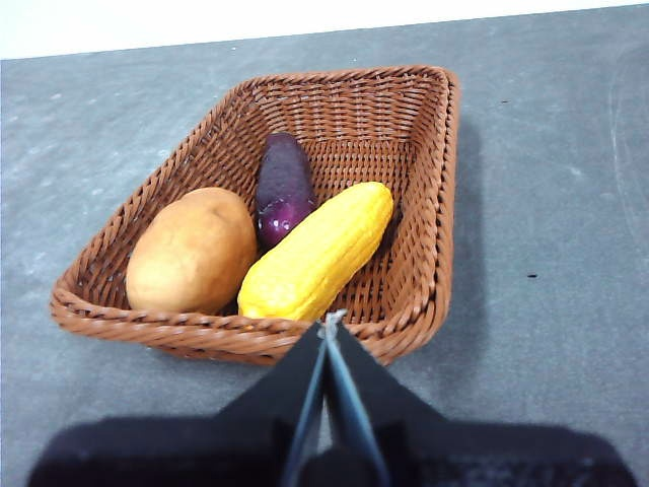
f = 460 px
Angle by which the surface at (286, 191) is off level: 11°
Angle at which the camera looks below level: 40°
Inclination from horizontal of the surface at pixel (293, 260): 7°
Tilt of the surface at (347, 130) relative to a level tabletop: 66°
